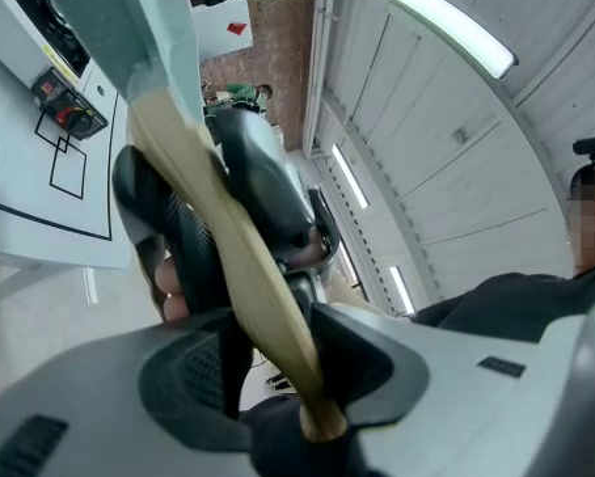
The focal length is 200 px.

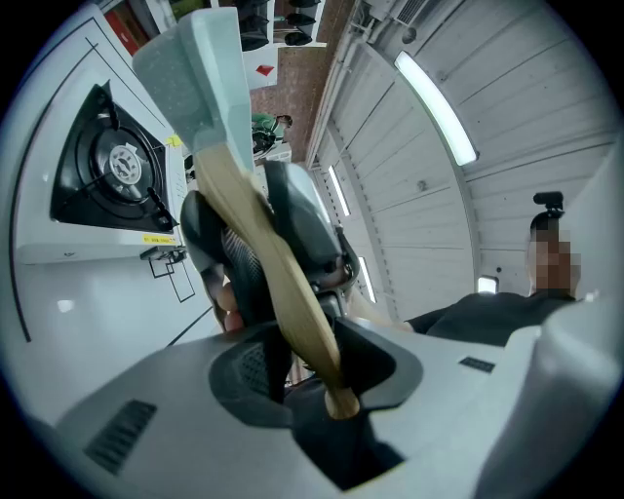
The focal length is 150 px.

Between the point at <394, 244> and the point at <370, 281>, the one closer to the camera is the point at <394, 244>.
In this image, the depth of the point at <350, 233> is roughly 3.9 m.
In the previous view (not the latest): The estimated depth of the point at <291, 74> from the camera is 2.5 m.
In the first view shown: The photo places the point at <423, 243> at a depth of 2.5 m.
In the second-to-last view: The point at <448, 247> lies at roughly 2.0 m from the camera.
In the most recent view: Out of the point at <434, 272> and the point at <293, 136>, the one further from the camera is the point at <293, 136>.
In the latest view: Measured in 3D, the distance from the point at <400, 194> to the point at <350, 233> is 2.0 m.
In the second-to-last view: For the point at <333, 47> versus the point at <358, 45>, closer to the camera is the point at <358, 45>.
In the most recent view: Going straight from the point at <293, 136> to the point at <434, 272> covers 4.0 m.
